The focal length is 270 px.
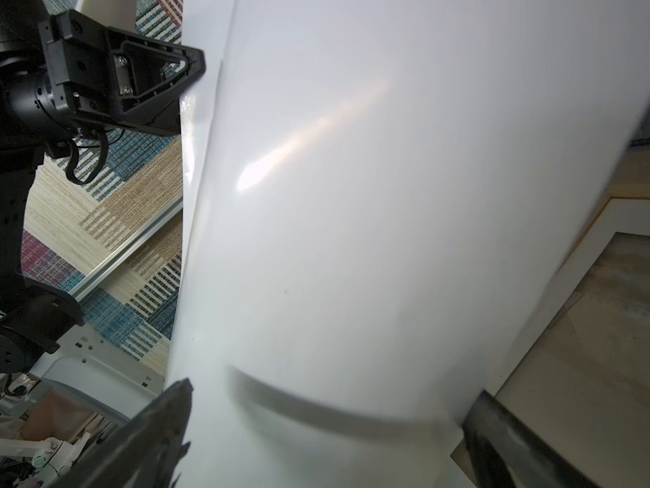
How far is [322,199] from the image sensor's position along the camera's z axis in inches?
2.67

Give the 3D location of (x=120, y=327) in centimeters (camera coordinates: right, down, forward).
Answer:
(-52.0, 19.8, 69.7)

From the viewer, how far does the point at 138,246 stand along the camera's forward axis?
2.181ft

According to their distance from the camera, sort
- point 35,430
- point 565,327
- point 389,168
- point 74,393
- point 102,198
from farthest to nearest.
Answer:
point 35,430
point 102,198
point 74,393
point 565,327
point 389,168

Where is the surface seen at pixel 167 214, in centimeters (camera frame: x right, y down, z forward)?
(-38.8, -6.8, 67.5)

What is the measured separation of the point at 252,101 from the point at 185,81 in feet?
0.641

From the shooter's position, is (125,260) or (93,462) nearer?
(93,462)

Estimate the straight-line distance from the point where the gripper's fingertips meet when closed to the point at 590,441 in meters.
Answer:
0.274

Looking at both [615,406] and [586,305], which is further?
[586,305]

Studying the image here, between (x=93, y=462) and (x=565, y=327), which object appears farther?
(x=565, y=327)

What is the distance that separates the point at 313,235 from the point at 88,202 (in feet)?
2.591

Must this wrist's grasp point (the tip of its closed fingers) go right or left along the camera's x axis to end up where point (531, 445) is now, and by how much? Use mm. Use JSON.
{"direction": "right", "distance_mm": 50}

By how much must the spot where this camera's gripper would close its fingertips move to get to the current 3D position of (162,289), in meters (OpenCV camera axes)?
(-0.425, 0.062, 0.622)

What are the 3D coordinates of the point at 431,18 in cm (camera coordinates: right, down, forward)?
(2.2, -4.3, 5.5)

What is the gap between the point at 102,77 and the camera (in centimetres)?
22.1

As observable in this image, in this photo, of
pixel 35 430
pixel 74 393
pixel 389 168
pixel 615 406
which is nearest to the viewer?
pixel 389 168

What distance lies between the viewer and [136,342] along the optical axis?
28.11 inches

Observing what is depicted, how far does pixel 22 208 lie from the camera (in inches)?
12.64

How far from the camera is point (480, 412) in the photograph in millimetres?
81

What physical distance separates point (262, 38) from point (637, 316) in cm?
38.1

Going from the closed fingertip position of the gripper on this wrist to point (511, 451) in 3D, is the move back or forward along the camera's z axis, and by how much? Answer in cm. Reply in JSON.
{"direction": "back", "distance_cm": 2.6}

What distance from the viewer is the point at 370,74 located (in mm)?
60

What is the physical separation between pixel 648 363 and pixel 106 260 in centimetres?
88.6

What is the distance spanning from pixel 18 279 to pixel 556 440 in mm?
630

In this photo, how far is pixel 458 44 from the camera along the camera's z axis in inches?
2.15

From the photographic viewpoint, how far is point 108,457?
63 millimetres

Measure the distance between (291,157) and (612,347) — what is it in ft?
1.152
